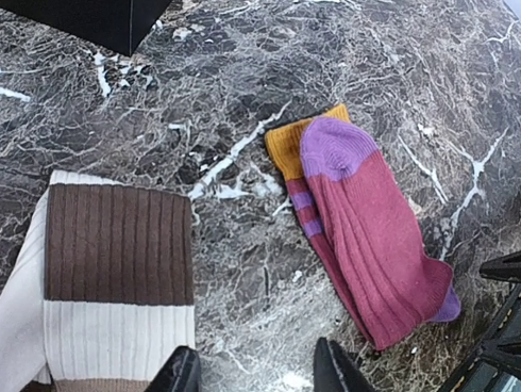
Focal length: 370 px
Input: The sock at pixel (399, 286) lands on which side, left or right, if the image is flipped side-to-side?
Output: Left.
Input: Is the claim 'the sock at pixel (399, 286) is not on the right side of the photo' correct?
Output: No.
